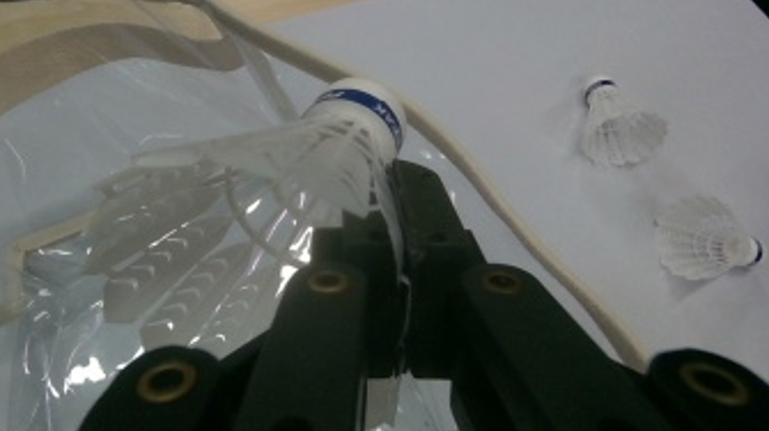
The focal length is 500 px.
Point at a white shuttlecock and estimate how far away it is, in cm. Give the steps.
Position in the image: (708, 246)
Edge pixels: (709, 198), (709, 278)
Apparent size = 278 − 198 = 80 px
Physical size ≈ 6.4 cm
Distance = focal length × physical size ÷ apparent size = 500 × 6.4 ÷ 80 = 40.0 cm
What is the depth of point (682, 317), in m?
0.376
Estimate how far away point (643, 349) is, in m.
0.359
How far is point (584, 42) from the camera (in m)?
0.480
